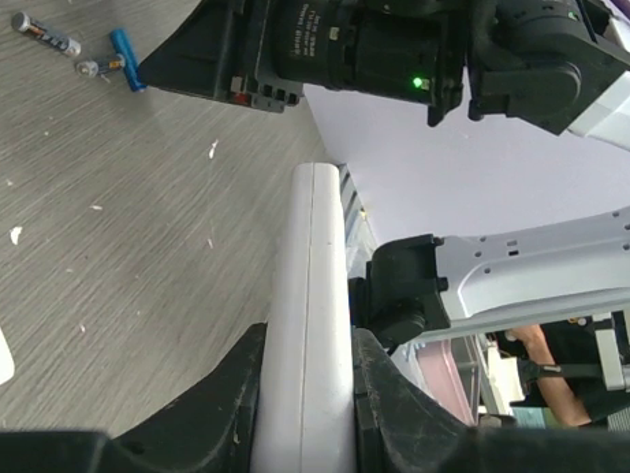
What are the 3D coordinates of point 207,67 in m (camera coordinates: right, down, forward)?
(-0.070, -0.108, 0.384)

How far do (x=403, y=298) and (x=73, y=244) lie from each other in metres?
0.28

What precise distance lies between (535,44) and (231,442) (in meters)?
0.30

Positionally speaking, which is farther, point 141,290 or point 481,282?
point 481,282

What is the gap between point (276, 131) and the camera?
0.65 meters

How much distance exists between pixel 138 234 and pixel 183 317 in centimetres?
6.8

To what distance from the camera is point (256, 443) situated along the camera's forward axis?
8.7 centimetres

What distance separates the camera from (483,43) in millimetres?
326

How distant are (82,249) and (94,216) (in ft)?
0.08

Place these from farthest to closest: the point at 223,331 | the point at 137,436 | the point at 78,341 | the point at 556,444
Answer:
the point at 223,331 → the point at 78,341 → the point at 137,436 → the point at 556,444

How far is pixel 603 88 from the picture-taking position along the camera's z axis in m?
0.34

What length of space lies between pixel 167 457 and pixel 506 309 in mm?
491

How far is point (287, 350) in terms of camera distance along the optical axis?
10.3 centimetres

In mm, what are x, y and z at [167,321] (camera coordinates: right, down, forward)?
(-100, 58, 399)

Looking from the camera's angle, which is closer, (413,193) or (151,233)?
(151,233)

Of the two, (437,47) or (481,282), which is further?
(481,282)

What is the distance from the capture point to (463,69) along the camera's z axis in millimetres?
354

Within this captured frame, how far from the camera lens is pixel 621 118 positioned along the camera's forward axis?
357 millimetres

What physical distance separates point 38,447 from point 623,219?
519 mm

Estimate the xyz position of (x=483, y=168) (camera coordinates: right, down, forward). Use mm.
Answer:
(227, -91, 801)

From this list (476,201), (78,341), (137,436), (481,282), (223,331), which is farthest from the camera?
(476,201)

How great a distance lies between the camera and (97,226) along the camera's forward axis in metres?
0.36

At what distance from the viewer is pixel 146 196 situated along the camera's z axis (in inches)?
16.22
